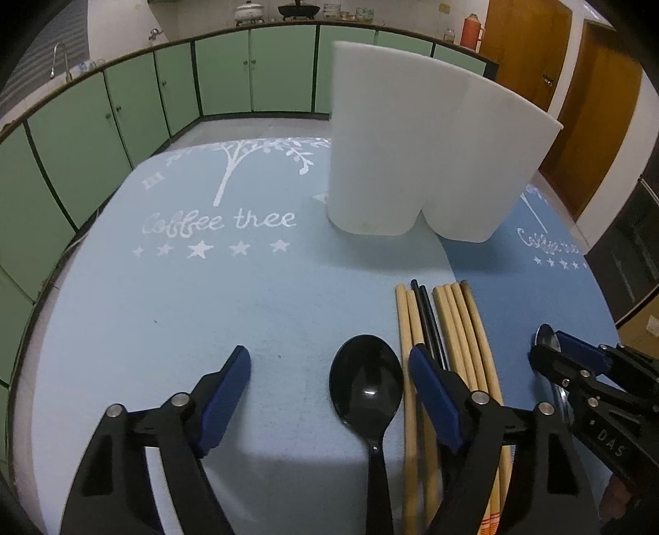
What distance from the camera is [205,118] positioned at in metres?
1.569

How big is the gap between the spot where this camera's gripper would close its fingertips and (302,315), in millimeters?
22

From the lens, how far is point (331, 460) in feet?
0.308

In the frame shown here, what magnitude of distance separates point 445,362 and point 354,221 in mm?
105

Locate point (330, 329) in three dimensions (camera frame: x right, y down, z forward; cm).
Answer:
(0.0, 2.6, 13.2)

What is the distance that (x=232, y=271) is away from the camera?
0.485ft

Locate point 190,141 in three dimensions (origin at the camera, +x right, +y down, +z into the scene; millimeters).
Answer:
(-944, -941, 1341)

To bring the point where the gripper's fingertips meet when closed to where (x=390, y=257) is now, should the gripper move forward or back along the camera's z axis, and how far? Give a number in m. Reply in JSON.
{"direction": "forward", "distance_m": 0.033}

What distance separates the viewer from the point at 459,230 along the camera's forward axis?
0.172 m

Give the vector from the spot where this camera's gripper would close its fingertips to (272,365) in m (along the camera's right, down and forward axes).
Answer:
(-0.028, 0.008, -0.012)

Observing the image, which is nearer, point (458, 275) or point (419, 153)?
point (419, 153)

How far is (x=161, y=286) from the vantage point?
137 mm

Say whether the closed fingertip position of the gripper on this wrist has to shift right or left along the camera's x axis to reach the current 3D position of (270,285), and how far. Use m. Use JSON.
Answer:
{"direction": "left", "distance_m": 0.034}

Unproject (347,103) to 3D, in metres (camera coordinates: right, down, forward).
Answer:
(0.008, -0.086, 0.101)

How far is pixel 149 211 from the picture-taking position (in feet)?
0.577

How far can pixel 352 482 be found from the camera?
0.088 m

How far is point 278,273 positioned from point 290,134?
154.1 cm

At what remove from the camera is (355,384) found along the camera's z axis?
104mm

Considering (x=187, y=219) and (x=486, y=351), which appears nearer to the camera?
(x=486, y=351)

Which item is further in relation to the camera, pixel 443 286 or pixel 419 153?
pixel 443 286

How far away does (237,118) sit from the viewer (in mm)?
1580

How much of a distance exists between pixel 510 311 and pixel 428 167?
11.6 cm

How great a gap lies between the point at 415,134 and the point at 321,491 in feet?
0.583

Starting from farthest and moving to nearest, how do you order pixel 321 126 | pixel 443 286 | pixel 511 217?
pixel 321 126 → pixel 511 217 → pixel 443 286

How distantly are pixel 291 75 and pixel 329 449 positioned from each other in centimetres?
190.9

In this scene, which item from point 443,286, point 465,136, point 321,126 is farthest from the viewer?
point 321,126

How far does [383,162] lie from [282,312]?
0.099 metres
